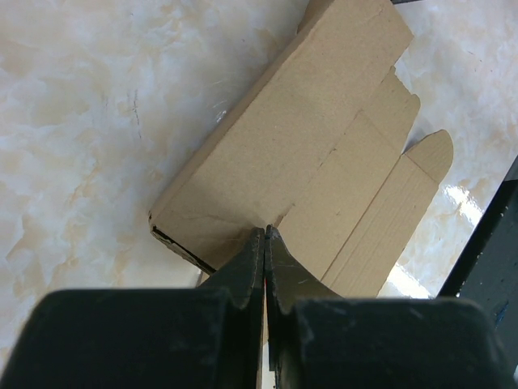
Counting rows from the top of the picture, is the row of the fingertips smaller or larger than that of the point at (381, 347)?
Smaller.
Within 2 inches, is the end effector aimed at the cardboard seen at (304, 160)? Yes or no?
Yes.
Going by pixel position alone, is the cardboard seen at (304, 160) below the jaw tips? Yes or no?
No.
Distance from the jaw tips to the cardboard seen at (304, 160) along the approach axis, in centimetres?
3.2 centimetres.
